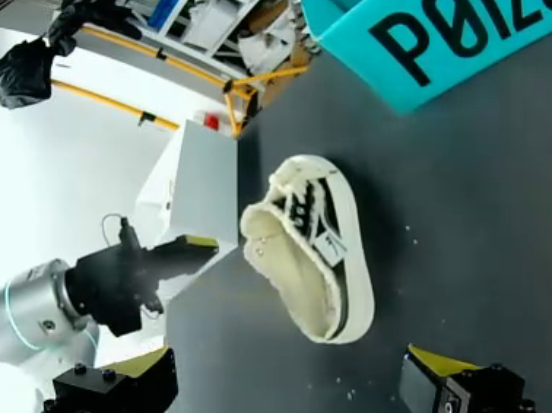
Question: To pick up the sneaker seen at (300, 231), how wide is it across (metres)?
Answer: roughly 0.125 metres

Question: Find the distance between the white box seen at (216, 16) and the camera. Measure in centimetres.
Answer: Its depth is about 163.6 centimetres.

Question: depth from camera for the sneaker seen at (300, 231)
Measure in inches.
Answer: About 12.0 inches.

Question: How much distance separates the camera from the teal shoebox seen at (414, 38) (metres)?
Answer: About 0.237 metres from the camera.

